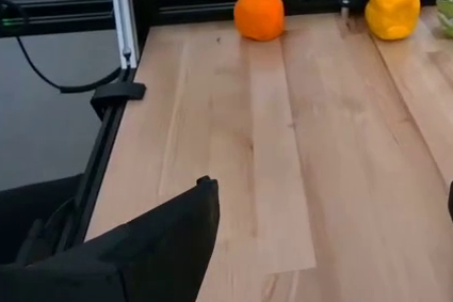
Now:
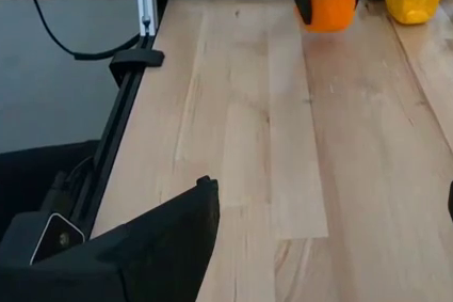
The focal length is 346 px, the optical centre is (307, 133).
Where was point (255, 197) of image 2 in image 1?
[240, 230]
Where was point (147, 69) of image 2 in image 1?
[129, 103]
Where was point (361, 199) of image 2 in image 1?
[349, 224]
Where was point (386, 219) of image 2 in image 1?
[374, 244]
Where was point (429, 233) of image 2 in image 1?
[419, 256]
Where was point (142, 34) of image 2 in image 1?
[123, 67]
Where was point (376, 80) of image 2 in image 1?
[360, 99]
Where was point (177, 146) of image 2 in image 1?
[160, 181]
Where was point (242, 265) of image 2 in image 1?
out of view
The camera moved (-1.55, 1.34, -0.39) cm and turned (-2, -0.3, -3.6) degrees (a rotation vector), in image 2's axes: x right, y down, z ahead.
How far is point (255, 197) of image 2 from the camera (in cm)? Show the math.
Same point in image 1: (240, 230)
Lens distortion: small
Without the rotation = (240, 230) rotated by (2, 0.3, 3.6) degrees = (237, 213)
Parallax in x = 237 - 255 = -18 px
Pixels from centre = 237 - 307 = -70 px
Depth = (focal length × move right - pixels from centre × move ahead) / parallax = (346 × (-1.55) - (-70) × (-0.39)) / (-18) = (-536.3 - 27.3) / (-18) = -563.6 / (-18) = 31.3 cm
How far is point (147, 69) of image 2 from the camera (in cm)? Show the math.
Same point in image 1: (129, 103)
Lens distortion: small
Without the rotation = (129, 103) rotated by (2, 0.3, 3.6) degrees = (133, 80)
Parallax in x = 133 - 147 = -14 px
Pixels from centre = 133 - 307 = -174 px
Depth = (focal length × move right - pixels from centre × move ahead) / parallax = (346 × (-1.55) - (-174) × (-0.39)) / (-14) = (-536.3 - 67.86) / (-14) = -604.16 / (-14) = 43.2 cm
